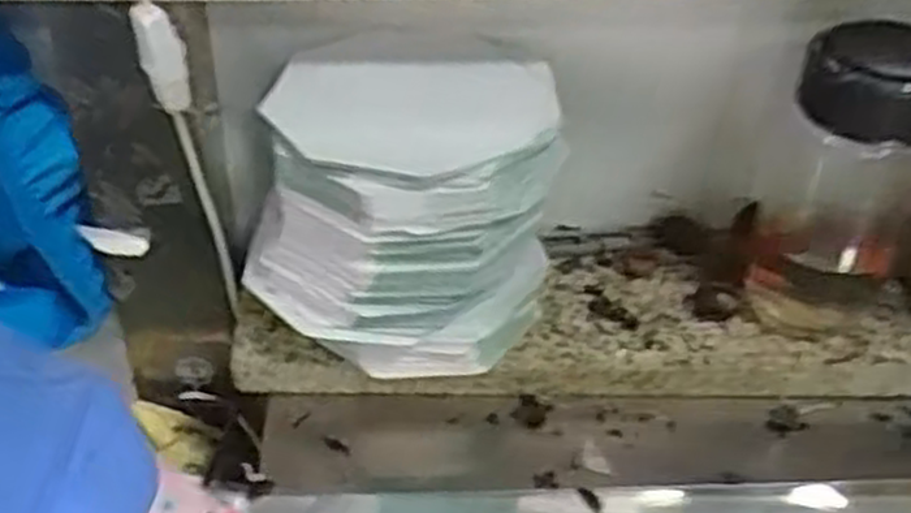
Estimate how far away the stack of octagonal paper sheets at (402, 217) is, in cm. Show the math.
Edges: (245, 258), (548, 258)
Physical span ≈ 18.3 cm
Span in the image = 548 - 245 = 303 px
Focal length ≈ 1020 px
Distance from the camera = focal length · physical span / span in the image = 1020 · 18.3 / 303 = 61.6 cm
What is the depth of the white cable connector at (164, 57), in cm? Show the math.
Edges: (150, 1), (174, 113)
Physical span ≈ 6.6 cm
Span in the image = √((174 - 150)² + (113 - 1)²) = 115 px
Distance from the camera = focal length · physical span / span in the image = 1020 · 6.6 / 115 = 58.5 cm
